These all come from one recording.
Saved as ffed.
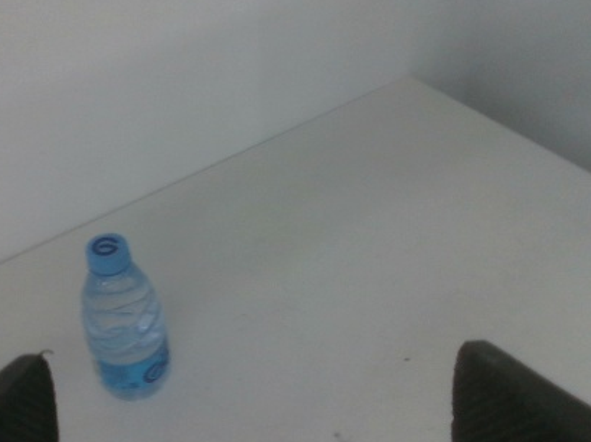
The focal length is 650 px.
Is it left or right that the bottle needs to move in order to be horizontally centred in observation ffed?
right

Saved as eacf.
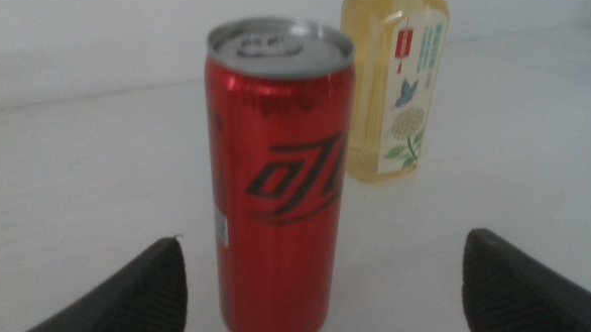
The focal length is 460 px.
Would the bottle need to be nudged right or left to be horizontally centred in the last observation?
left

